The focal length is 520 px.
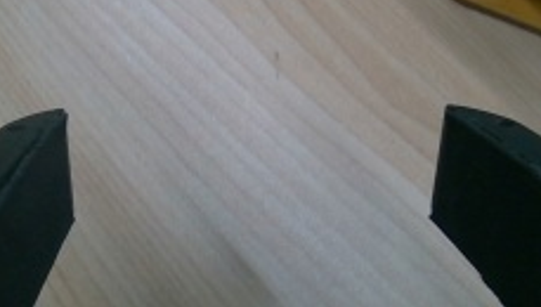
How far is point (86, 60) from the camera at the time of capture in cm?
14.2

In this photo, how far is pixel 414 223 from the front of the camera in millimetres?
161

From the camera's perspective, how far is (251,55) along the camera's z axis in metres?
0.162

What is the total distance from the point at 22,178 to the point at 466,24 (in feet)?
0.575

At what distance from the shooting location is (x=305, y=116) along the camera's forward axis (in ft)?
0.528

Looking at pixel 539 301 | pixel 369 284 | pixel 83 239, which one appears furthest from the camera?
pixel 369 284

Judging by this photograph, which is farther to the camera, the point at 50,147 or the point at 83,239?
the point at 83,239

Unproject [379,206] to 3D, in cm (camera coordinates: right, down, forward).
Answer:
(3.2, 1.5, 15.9)

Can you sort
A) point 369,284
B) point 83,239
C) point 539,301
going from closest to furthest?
point 539,301 → point 83,239 → point 369,284

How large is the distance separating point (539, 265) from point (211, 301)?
0.080 meters

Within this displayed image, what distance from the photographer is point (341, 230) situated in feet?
0.500

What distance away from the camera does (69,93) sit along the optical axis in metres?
0.137

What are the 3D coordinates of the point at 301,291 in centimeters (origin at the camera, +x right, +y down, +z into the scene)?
(0.8, 3.6, 14.3)

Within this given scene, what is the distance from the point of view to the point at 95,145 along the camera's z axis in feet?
0.445

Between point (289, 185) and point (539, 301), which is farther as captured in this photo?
point (289, 185)

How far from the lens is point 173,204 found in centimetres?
13.8

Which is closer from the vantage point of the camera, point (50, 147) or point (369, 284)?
point (50, 147)

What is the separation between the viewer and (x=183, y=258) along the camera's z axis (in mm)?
134

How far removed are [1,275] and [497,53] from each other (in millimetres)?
186

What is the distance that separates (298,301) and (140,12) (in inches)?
3.76

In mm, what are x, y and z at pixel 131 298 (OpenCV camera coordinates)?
(-34, 36, 127)

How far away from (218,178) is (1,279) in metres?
0.083

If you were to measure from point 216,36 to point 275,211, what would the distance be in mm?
57
